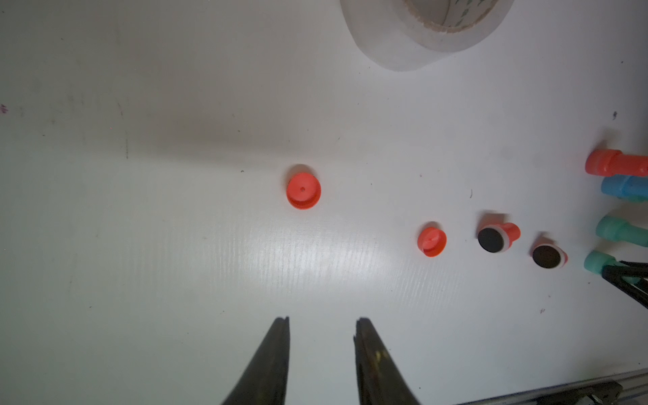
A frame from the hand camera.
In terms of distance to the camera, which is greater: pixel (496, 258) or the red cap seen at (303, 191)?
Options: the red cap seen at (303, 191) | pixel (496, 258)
pixel (496, 258)
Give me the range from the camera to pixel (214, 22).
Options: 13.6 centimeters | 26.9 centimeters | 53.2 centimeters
13.6 centimeters
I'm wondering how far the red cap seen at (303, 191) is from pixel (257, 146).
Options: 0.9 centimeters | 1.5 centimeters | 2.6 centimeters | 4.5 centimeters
4.5 centimeters
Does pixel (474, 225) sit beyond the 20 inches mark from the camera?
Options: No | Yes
No
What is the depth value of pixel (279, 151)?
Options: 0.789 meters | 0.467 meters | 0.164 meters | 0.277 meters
0.164 meters
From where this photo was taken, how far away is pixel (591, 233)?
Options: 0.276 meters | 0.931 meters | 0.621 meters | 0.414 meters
0.276 meters
